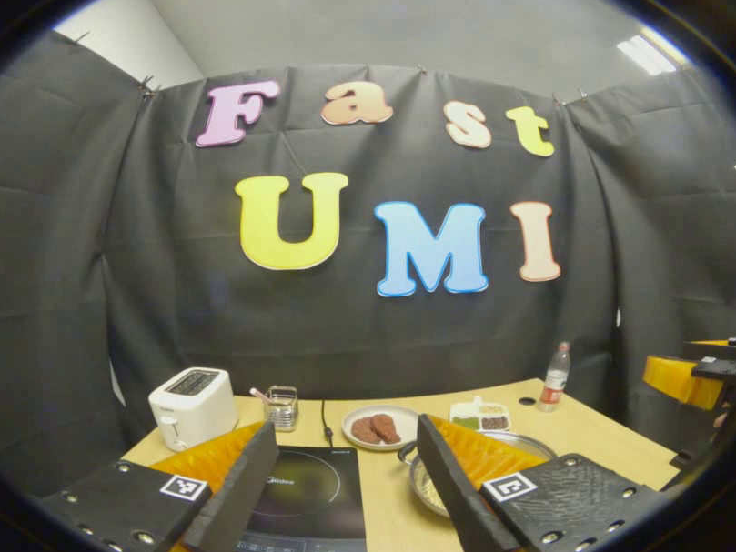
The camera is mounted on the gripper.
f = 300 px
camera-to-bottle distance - 0.674 meters
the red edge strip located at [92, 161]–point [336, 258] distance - not found
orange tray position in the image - not in this picture
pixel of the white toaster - [192, 406]
